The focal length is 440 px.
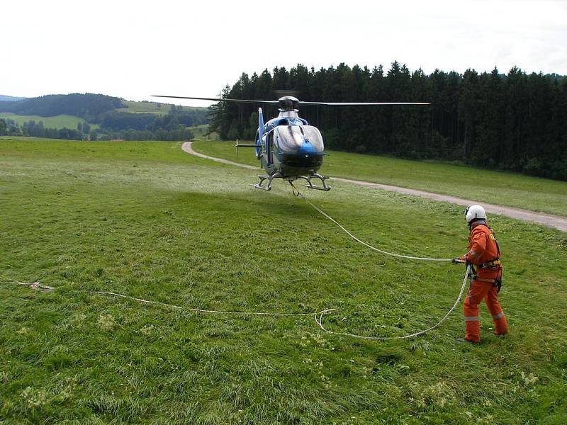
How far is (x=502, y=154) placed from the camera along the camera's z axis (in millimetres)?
70375

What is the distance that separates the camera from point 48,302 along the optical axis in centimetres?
1005

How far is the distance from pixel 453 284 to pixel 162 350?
8.75 metres

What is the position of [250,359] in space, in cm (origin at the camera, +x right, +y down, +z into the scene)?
(-62, 278, 823)

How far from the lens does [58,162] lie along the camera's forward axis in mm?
37781

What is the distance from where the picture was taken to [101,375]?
7.41 m

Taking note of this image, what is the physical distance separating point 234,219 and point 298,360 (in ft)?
37.3

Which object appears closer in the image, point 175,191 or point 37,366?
point 37,366

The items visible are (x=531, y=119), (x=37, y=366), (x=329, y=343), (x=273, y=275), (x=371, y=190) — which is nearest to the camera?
(x=37, y=366)

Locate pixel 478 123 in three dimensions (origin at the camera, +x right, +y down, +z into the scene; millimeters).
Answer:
(33072, -15120, 74062)

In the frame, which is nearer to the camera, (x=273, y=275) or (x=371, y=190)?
(x=273, y=275)

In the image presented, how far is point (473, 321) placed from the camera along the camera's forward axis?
30.6 feet

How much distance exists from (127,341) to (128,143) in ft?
240

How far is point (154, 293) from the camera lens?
11.1 meters

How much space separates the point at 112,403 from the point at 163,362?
1.31 meters

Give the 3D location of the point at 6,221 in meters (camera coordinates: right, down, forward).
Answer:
(-10.42, 0.33, 16.41)

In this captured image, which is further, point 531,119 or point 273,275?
point 531,119

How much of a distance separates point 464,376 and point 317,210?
15442mm

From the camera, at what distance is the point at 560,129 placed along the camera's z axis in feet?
214

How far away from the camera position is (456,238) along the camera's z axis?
61.2 feet

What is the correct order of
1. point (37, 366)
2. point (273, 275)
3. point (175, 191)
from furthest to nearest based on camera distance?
point (175, 191) → point (273, 275) → point (37, 366)

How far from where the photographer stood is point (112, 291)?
432 inches

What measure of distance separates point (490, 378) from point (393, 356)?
5.75ft
